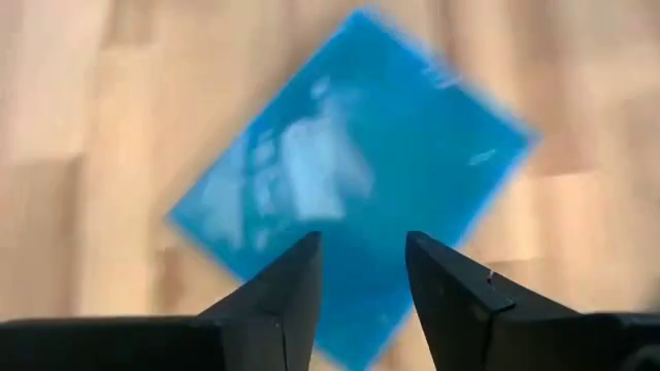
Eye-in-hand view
1. Measured only along the gripper's pointing direction, how far away from the fingertips is the case near <351, 175>? Tell me briefly.
Approx. 7.7 centimetres.
